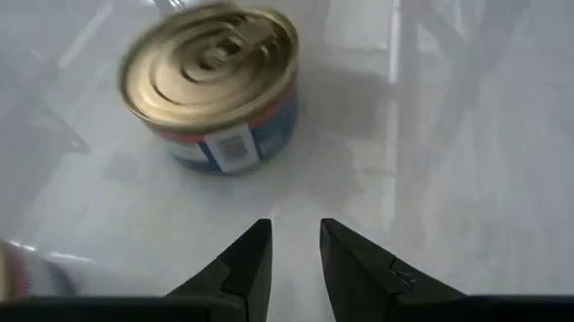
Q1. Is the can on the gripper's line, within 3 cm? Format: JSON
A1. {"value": false}

